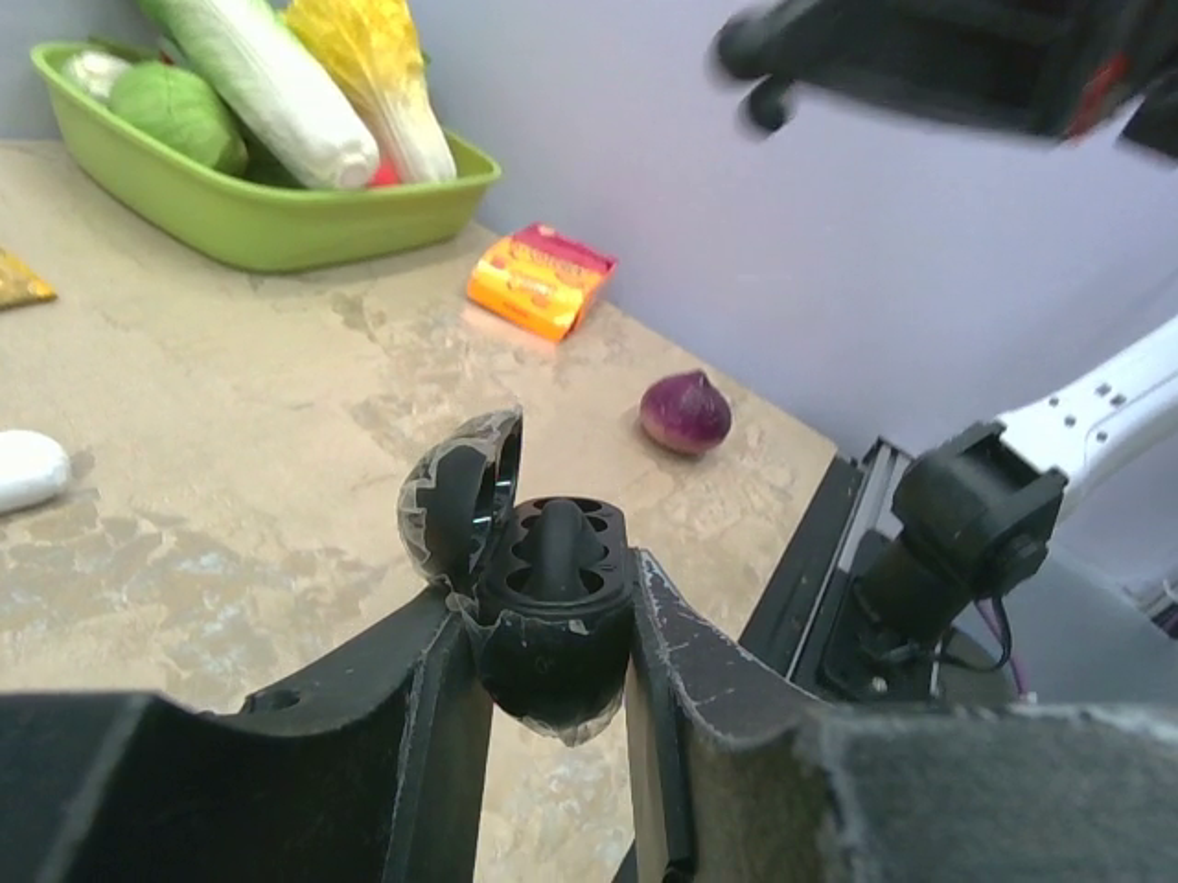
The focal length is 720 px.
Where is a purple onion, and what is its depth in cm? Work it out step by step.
Pixel: (685, 412)
Edge pixels: (659, 382), (711, 448)
Size in the image = √((711 - 659)² + (448 - 382)²) = 84 px
Real size ≈ 6.8 cm
Distance from the camera = focal length · real size / size in the image = 720 · 6.8 / 84 = 58.3 cm
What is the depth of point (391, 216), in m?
0.62
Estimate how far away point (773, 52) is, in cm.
16.6
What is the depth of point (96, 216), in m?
0.54
